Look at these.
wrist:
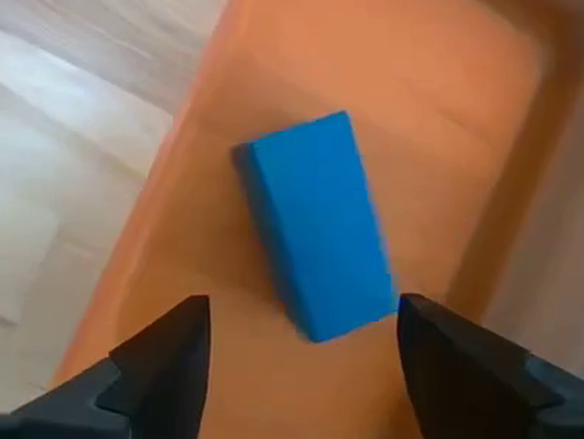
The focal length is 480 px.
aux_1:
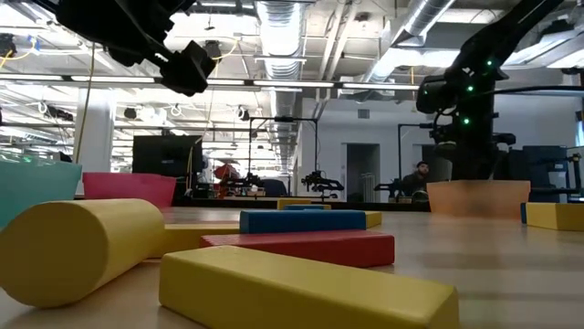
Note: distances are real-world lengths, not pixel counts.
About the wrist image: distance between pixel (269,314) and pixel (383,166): 6.5 centimeters
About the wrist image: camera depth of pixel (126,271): 14.9 centimeters
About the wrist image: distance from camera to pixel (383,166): 17.3 centimeters
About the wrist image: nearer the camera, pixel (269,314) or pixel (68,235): pixel (68,235)
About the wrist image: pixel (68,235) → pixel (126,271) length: 2.0 centimeters
